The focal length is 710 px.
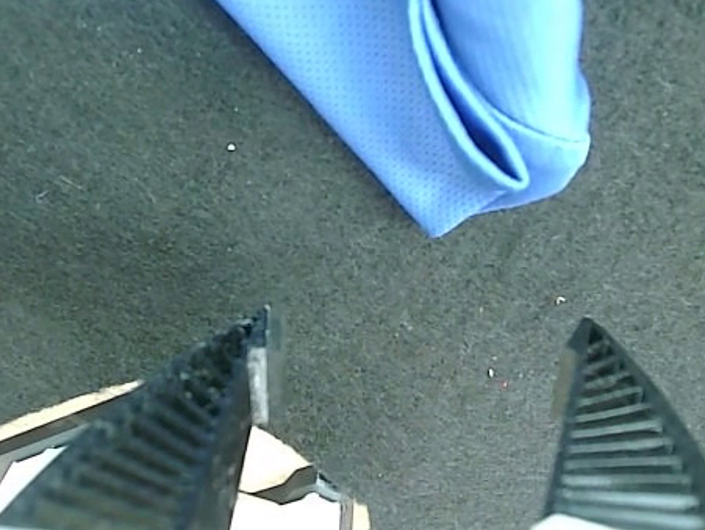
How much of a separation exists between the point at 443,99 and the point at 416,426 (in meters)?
0.111

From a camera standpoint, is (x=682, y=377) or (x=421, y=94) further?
(x=682, y=377)

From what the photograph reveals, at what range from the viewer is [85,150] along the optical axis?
0.494ft

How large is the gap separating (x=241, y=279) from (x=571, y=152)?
0.085 m

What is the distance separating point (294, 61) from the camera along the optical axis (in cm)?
13.1

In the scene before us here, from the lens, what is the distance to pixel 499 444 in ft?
0.652

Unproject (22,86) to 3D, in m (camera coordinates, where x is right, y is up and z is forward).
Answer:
(-0.069, 0.037, 0.142)

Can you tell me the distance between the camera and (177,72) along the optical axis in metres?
0.140

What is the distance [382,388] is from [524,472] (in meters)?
0.050

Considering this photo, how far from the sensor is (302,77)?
0.133 metres

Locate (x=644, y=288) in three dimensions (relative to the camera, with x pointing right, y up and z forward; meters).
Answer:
(0.067, -0.005, 0.169)

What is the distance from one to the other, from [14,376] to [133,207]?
0.067 metres

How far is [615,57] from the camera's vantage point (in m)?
0.138

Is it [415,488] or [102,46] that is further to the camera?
[415,488]

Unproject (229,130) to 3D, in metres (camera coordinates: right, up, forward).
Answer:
(-0.026, 0.028, 0.147)

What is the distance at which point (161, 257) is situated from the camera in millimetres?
166

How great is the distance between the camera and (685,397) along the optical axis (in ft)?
0.617

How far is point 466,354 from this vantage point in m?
0.181

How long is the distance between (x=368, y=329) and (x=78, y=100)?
86 mm

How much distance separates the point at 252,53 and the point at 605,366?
3.38 inches
